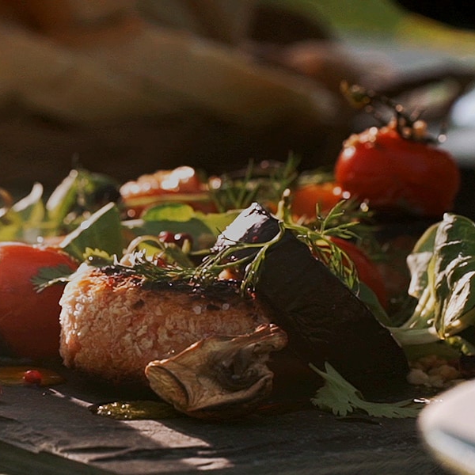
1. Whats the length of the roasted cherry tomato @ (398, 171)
approx. 3.9 centimetres
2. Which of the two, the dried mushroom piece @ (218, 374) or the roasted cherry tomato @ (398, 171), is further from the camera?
the roasted cherry tomato
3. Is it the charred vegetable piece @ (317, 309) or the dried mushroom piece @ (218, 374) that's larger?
the charred vegetable piece
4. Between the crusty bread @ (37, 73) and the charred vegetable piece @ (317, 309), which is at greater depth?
the crusty bread
